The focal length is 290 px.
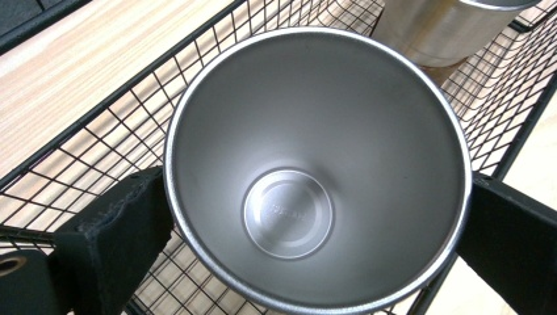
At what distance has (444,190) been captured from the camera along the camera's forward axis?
0.251ft

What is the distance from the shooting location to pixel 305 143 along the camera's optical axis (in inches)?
5.66

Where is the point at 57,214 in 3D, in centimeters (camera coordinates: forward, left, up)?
(17.9, 14.0, -3.6)

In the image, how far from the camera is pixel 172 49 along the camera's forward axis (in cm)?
13.7

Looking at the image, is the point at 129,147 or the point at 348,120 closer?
the point at 348,120

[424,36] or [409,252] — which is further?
[424,36]

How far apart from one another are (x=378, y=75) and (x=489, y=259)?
0.198 ft

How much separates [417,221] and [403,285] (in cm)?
2.2

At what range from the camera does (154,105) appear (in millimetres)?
209

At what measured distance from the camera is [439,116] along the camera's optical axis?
0.08 m

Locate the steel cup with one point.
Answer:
[315, 171]

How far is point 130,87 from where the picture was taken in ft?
0.42

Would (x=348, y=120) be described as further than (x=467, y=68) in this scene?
No

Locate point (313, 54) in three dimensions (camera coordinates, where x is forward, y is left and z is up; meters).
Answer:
(0.101, -0.012, 0.037)

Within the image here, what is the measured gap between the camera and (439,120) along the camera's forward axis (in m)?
0.08

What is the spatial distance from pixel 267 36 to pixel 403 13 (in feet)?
0.41

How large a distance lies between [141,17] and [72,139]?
0.12 m

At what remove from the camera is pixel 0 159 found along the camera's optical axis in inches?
7.44
